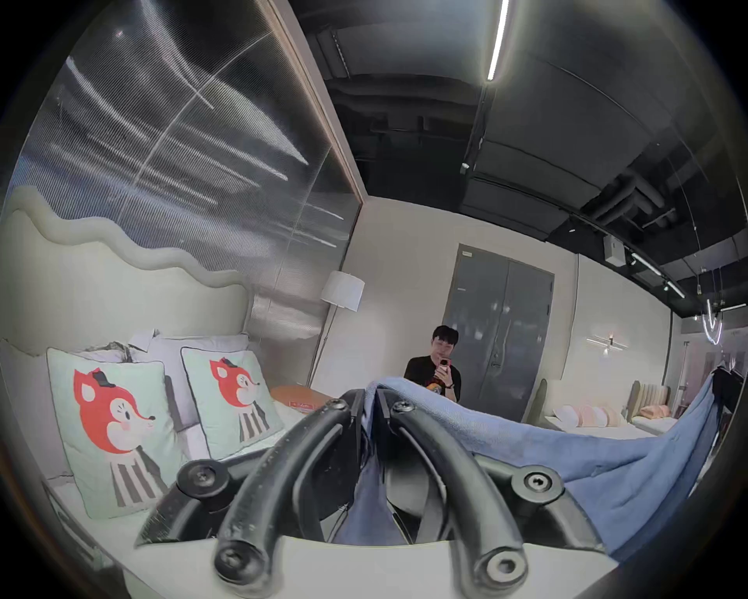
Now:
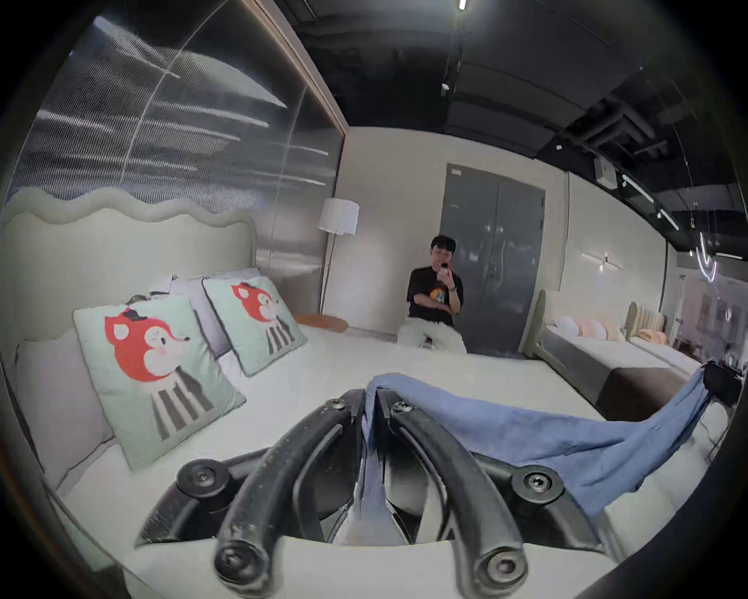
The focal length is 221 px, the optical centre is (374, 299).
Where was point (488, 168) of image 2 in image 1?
[500, 251]
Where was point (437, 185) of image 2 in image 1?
[447, 267]
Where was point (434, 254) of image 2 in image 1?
[435, 345]
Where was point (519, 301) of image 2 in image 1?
[520, 385]
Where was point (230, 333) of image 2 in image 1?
[201, 412]
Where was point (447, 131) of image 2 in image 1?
[463, 211]
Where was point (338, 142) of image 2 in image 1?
[354, 209]
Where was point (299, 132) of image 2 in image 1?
[316, 192]
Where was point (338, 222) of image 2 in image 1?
[341, 295]
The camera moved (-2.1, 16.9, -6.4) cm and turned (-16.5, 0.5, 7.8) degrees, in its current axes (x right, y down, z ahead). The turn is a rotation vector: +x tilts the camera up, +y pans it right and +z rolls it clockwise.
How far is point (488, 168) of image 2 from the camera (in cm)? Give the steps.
Same point in image 1: (500, 251)
Lens distortion: too large to triangulate
Depth by eye ≈ 229.6 cm
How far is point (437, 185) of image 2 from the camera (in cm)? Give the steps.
Same point in image 1: (447, 267)
Lens distortion: too large to triangulate
Depth by eye ≈ 244.7 cm
